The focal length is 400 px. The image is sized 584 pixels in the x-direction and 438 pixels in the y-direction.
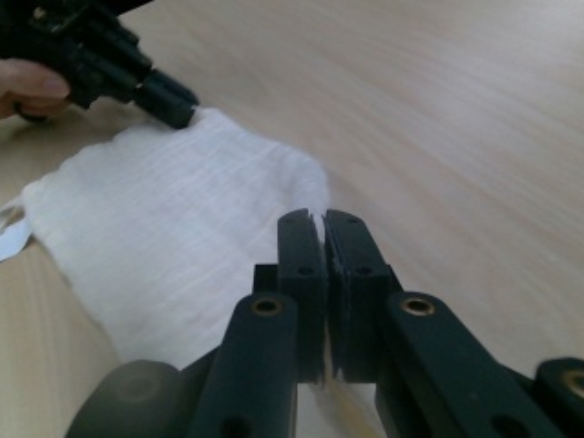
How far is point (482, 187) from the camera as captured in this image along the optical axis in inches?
8.83

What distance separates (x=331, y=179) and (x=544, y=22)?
23.6 cm

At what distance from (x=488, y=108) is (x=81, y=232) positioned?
27.7 centimetres

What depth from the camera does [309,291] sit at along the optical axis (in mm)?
75

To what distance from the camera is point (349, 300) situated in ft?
0.246

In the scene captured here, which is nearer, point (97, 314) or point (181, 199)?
point (97, 314)

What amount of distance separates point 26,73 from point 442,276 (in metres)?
0.294

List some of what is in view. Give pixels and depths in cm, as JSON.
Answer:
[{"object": "cloth", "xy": [172, 227], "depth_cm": 23.6}]

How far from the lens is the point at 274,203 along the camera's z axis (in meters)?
0.234

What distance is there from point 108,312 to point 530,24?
373 millimetres

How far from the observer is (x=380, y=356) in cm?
7.6

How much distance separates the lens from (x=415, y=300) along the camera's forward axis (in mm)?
71

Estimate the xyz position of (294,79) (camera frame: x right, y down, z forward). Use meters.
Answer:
(0.002, -0.114, 0.324)

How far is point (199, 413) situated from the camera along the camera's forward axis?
4.7cm

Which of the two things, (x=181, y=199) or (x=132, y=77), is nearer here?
(x=181, y=199)

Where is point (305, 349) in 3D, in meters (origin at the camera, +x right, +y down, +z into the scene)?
(0.003, 0.025, 0.077)

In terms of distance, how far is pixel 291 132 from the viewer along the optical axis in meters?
0.281

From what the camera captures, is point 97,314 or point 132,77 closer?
point 97,314
